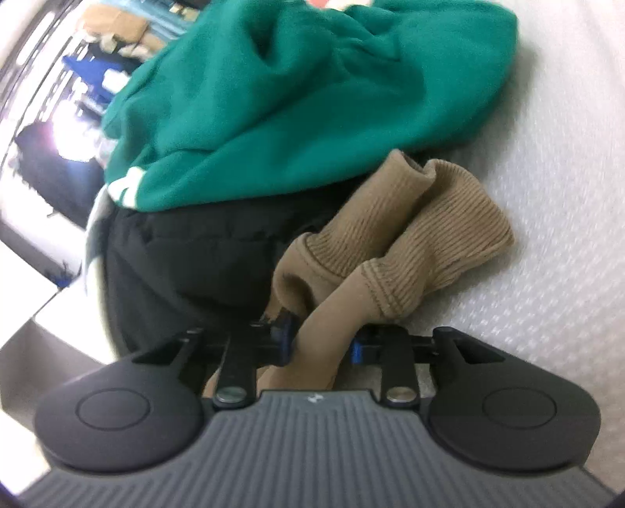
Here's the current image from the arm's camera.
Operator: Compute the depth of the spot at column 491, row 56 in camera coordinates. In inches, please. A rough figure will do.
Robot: About 5 inches.
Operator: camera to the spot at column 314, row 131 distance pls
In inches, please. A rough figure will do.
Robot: About 6 inches.
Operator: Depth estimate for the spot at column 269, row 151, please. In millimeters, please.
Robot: About 143 millimeters.
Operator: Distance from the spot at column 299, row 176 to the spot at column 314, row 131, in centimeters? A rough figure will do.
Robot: About 3 centimeters.
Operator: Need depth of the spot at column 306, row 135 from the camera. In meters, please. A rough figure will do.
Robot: About 0.14 meters.
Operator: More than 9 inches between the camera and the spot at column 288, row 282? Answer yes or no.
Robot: No.
